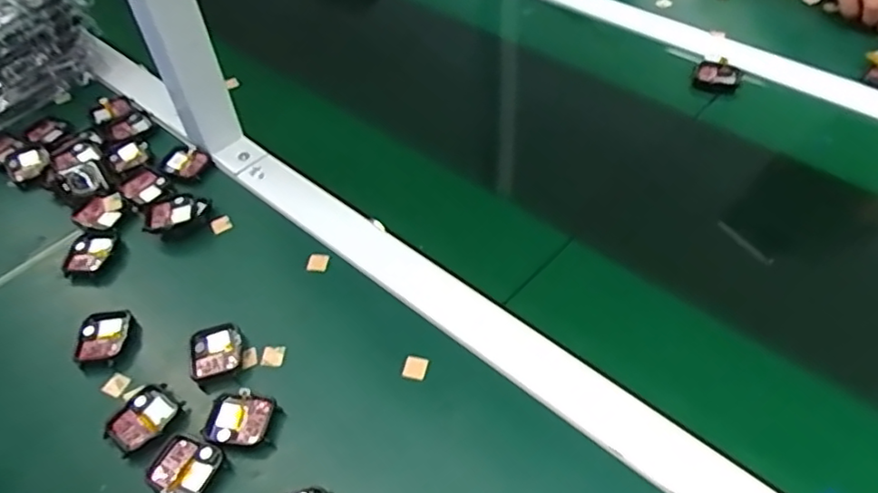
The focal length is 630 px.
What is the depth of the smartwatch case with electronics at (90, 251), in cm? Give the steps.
Edges: (64, 275), (118, 235)
Physical size ≈ 5.7 cm
Apparent size = √((118 - 64)² + (275 - 235)²) = 67 px
Distance = focal length · physical size / apparent size = 630 · 5.7 / 67 = 53.6 cm
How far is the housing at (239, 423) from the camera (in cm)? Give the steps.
Edges: (206, 420), (271, 420)
Physical size ≈ 4.4 cm
Apparent size = 271 - 206 = 65 px
Distance = focal length · physical size / apparent size = 630 · 4.4 / 65 = 42.6 cm
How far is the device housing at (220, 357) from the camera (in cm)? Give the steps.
Edges: (205, 328), (205, 391)
Physical size ≈ 4.6 cm
Apparent size = 391 - 328 = 63 px
Distance = focal length · physical size / apparent size = 630 · 4.6 / 63 = 46.0 cm
